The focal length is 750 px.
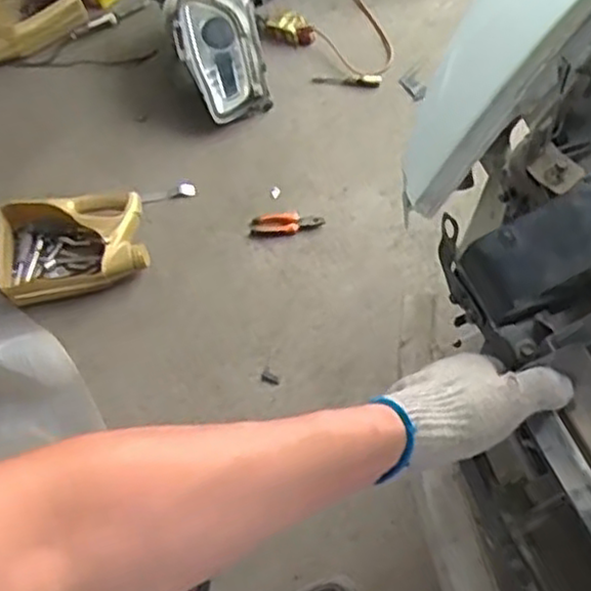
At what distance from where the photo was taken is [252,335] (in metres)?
1.536

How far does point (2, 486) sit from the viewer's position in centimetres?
33.9

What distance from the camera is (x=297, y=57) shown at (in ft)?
5.899

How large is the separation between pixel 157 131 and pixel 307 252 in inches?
19.84

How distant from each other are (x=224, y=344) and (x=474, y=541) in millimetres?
913

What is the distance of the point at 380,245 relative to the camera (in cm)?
155.5

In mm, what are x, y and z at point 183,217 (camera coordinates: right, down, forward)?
(-241, -169, 1628)

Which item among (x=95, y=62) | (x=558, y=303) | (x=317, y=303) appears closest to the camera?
(x=558, y=303)

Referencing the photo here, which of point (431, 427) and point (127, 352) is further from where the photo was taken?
point (127, 352)

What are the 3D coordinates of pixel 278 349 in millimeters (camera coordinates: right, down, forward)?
(-34, 107, 1491)

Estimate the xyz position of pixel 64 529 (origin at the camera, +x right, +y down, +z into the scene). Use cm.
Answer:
(-10.1, 10.1, 33.6)

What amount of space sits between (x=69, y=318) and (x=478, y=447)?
132.3cm

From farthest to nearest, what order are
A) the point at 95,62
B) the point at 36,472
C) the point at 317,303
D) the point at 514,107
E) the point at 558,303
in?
the point at 95,62
the point at 317,303
the point at 558,303
the point at 514,107
the point at 36,472

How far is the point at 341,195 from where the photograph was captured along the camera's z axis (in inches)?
62.50

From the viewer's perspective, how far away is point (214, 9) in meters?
1.636

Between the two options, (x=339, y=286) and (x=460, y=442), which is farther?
(x=339, y=286)

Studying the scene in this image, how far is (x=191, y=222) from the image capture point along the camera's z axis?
1.623 metres

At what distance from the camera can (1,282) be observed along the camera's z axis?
1.552 meters

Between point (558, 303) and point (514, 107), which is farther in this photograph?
point (558, 303)

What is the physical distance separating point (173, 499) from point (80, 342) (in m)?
1.339

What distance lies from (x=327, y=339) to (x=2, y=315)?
0.671 metres

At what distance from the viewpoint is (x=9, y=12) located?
184.2 cm

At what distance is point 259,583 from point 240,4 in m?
1.206
